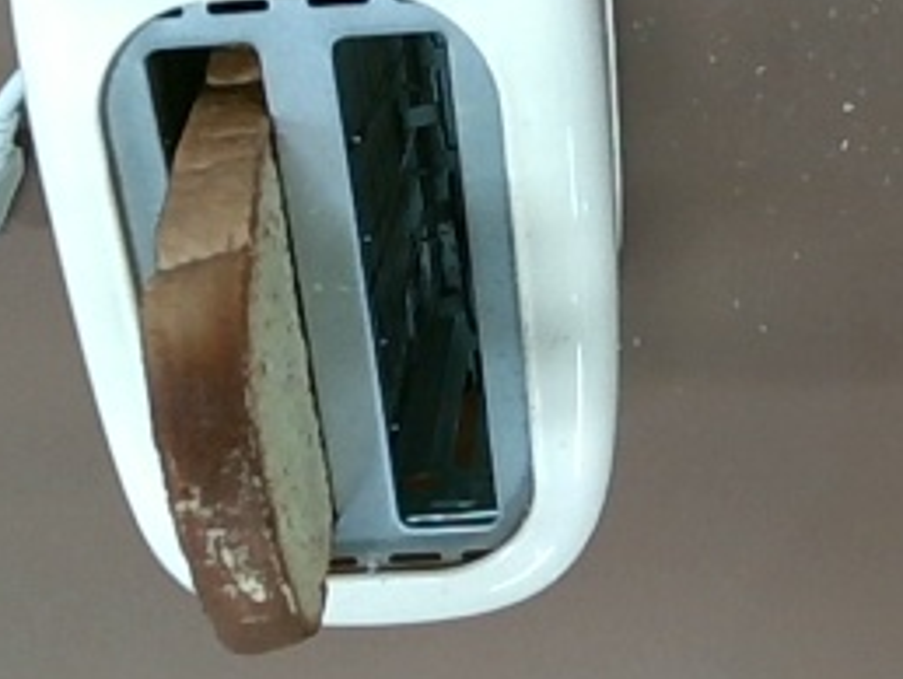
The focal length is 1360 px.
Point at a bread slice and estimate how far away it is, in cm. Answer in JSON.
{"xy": [218, 313], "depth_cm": 25.6}
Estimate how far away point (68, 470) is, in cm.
52.9
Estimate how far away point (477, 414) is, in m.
0.342
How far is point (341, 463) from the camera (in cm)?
33.8
